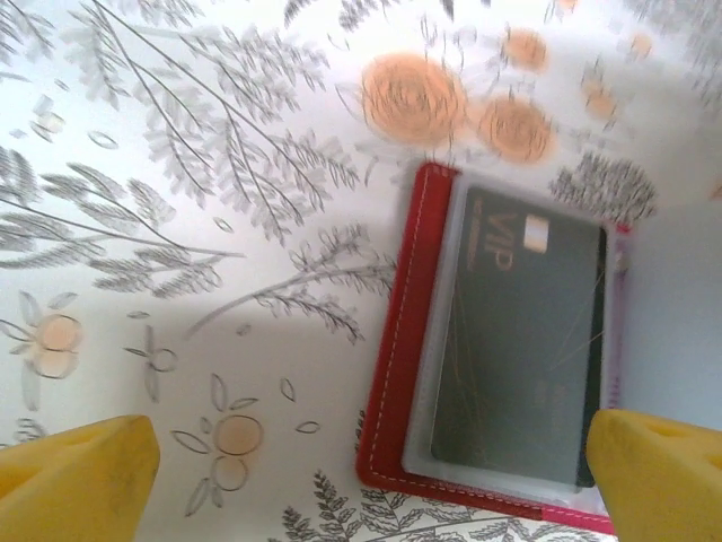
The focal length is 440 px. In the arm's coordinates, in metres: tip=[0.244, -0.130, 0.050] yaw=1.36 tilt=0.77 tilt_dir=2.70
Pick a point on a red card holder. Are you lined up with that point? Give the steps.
Red card holder: at (395, 339)
Spot straight below the gripper: (345, 425)
Offset right in the image ≈ 0.015 m
Offset up in the image ≈ 0.025 m
Image right, in the arm's axes = (cos(yaw), sin(yaw)) = (cos(1.36), sin(1.36)) = (0.209, 0.978)
Image up, in the arm's axes = (-sin(yaw), cos(yaw)) = (-0.978, 0.209)
Move = offset right × image right + offset up × image up = 0.015 × (0.209, 0.978) + 0.025 × (-0.978, 0.209) = (-0.021, 0.020) m
Goal = tip + move = (0.244, -0.130) + (-0.021, 0.020) = (0.223, -0.110) m
Length of the move = √((-0.021)² + 0.020²) = 0.029 m
Lined up (within 0.02 m)? 0.029 ≥ 0.02, so no
